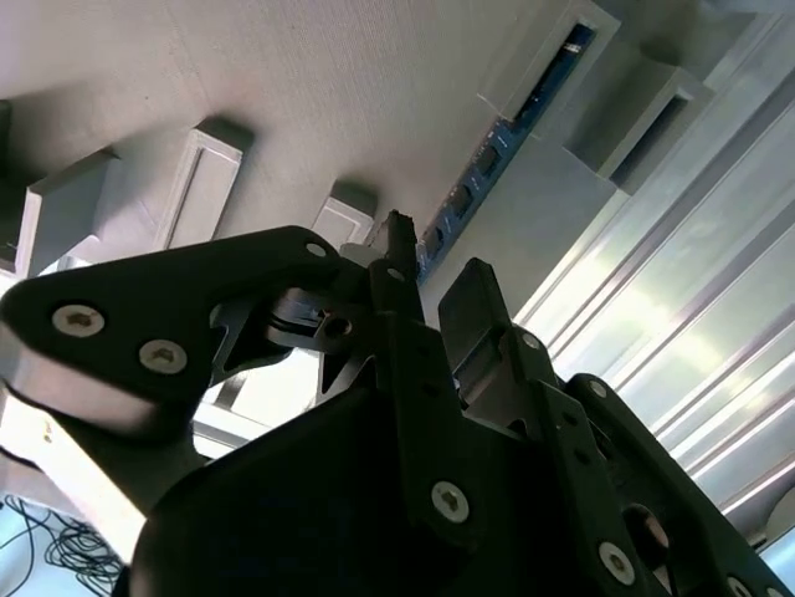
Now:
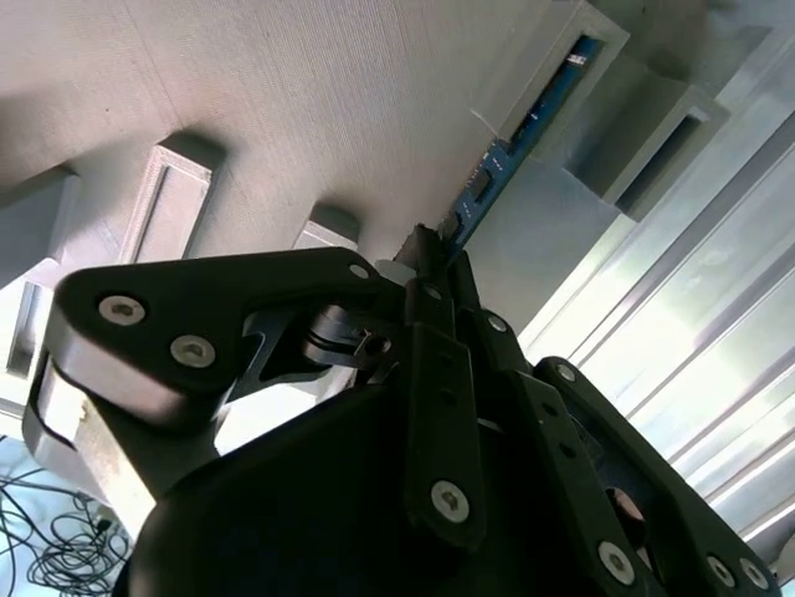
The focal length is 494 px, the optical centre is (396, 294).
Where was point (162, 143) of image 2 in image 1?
[197, 127]
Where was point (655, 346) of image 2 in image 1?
[649, 313]
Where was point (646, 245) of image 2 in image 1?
[639, 218]
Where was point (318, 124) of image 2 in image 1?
[338, 109]
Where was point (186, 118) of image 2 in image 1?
[218, 105]
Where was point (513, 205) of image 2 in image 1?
[516, 182]
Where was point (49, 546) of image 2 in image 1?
[65, 528]
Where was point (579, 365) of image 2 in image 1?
[578, 331]
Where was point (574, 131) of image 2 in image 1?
[572, 112]
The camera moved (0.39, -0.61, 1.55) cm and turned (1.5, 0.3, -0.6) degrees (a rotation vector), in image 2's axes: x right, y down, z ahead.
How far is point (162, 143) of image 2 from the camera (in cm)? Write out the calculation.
Same point in image 1: (197, 127)
Lens distortion: small
Corrected for the turn = (197, 127) rotated by (-1.5, -0.3, 0.6) degrees = (197, 139)
Disparity in x = 197 - 162 = 35 px
Pixels from centre = 197 - 396 = -199 px
Depth = (focal length · move right - pixels from centre · move ahead) / disparity = (494 · 0.39 - (-199) · 1.55) / 35 = (192.66 - (-308.45)) / 35 = 501.11 / 35 = 14.3 cm
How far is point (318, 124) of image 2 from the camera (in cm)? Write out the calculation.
Same point in image 1: (338, 109)
Lens distortion: small
Corrected for the turn = (338, 109) rotated by (-1.5, -0.3, 0.6) degrees = (338, 123)
Disparity in x = 338 - 318 = 20 px
Pixels from centre = 338 - 396 = -58 px
Depth = (focal length · move right - pixels from centre · move ahead) / disparity = (494 · 0.39 - (-58) · 1.55) / 20 = (192.66 - (-89.9)) / 20 = 282.56 / 20 = 14.1 cm
